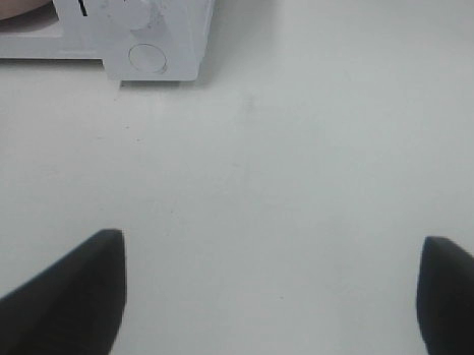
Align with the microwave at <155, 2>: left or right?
Left.

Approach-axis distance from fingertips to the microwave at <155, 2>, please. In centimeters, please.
~36.2 centimeters.

